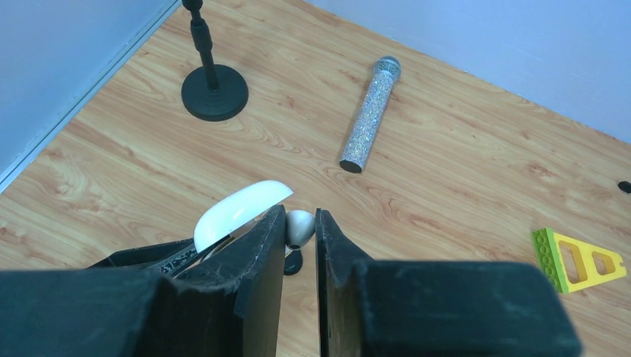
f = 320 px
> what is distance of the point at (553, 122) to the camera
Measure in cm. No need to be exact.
62 cm
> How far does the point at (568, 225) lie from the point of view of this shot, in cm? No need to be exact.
53 cm
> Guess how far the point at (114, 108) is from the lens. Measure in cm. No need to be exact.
51 cm
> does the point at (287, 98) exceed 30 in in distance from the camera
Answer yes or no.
no
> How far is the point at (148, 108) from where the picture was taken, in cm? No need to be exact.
52 cm
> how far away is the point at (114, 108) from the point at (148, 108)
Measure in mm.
52 mm
